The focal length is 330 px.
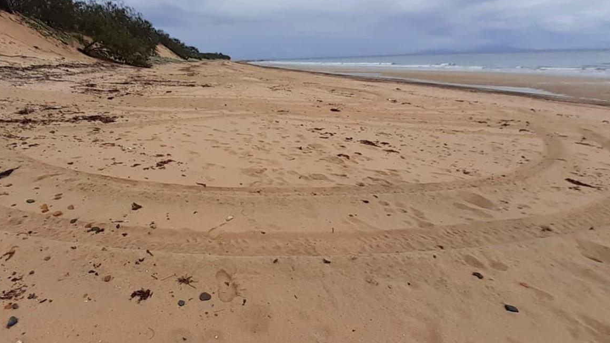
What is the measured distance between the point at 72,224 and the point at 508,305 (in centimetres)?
363

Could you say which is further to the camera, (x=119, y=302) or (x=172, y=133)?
(x=172, y=133)

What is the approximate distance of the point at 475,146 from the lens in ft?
21.4

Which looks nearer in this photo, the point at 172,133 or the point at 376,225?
the point at 376,225

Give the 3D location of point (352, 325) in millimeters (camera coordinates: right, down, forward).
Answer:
(307, 1007, 2188)

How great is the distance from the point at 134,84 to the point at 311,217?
11.0 meters

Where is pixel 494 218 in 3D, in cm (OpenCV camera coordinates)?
(209, 52, 372)

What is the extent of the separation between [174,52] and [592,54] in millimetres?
84435

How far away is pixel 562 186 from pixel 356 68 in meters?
45.7

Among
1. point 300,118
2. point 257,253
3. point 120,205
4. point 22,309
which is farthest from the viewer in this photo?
point 300,118

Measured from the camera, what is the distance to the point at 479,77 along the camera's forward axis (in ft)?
88.6

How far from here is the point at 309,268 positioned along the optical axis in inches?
106

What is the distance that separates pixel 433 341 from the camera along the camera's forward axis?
84.3 inches

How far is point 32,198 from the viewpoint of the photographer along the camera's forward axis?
327cm

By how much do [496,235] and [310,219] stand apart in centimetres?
187

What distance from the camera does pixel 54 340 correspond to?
6.15ft

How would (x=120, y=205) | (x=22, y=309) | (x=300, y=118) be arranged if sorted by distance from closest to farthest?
1. (x=22, y=309)
2. (x=120, y=205)
3. (x=300, y=118)

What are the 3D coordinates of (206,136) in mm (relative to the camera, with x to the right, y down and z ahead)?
(-1696, -605, 5728)

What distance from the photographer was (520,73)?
2959cm

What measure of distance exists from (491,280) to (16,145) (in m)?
5.91

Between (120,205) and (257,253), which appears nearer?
(257,253)

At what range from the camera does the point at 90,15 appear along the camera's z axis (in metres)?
31.0

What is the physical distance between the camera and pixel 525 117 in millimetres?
9662
